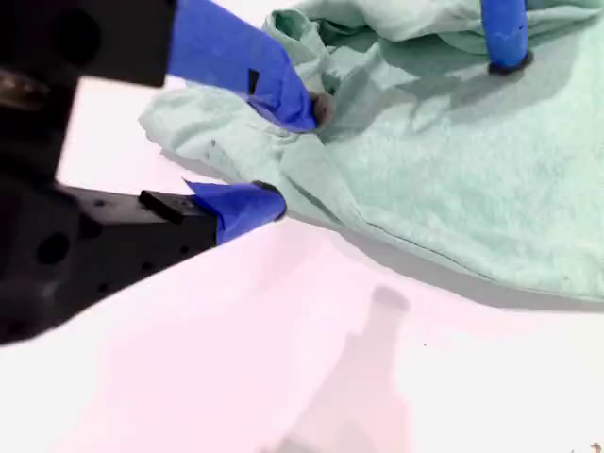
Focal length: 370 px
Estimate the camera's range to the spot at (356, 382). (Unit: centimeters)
14.2 centimeters

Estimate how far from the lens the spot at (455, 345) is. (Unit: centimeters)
12.6 centimeters

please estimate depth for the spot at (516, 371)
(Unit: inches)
4.4 inches

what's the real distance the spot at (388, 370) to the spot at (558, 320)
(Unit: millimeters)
58 millimeters

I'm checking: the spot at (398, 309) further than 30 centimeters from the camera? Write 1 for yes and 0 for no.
0

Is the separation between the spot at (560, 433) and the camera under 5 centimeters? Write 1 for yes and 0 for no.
0

